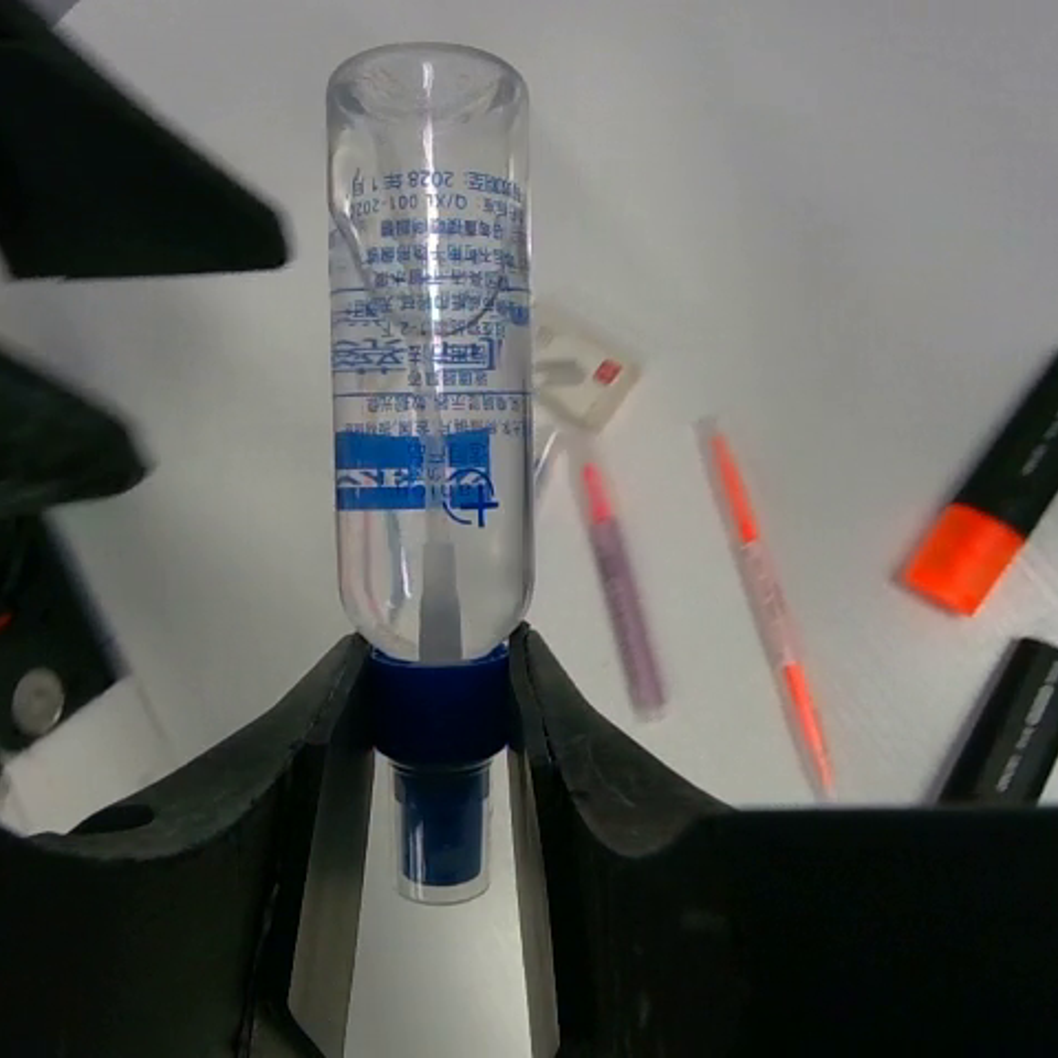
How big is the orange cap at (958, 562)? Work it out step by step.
True size ≈ 3.5 cm
Opposite edges: (934, 600), (990, 516)
Size in pixels = sqrt((990 - 934)^2 + (600 - 516)^2) = 101 px
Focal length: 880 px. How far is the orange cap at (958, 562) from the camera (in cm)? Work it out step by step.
Distance from the camera = focal length * true size / size in pixels = 880 * 3.5 / 101 = 30.5 cm
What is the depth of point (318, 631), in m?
0.390
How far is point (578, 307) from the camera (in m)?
0.373
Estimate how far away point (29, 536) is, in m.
0.440
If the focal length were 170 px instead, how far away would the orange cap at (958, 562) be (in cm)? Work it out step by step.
Distance from the camera = focal length * true size / size in pixels = 170 * 3.5 / 101 = 5.9 cm
